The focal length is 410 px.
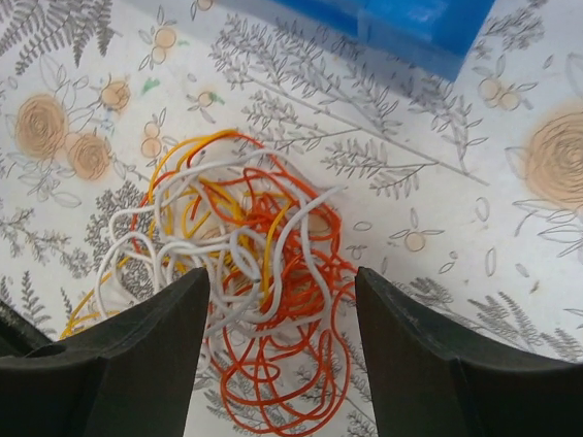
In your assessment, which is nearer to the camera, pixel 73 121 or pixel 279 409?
pixel 279 409

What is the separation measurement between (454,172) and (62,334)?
9.66 inches

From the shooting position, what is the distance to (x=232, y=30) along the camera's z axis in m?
0.21

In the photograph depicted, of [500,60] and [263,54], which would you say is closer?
[500,60]

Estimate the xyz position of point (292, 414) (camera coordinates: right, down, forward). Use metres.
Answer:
(0.000, 0.104, 0.212)

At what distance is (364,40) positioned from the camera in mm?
170

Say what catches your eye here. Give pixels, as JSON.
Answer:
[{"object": "cables", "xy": [254, 273]}]

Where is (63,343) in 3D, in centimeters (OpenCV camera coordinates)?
(-4.5, 2.5, 7.9)

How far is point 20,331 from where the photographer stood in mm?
274

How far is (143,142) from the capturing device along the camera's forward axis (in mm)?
229

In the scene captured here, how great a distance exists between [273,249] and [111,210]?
102 millimetres

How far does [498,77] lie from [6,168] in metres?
0.29

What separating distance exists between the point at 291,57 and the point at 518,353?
0.17 m

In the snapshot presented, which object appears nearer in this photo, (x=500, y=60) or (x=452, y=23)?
(x=452, y=23)

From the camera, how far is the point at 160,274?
22.9cm

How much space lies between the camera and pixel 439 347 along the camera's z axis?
7.7 centimetres

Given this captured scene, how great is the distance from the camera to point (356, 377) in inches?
8.00

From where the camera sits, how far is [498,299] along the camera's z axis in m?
0.19
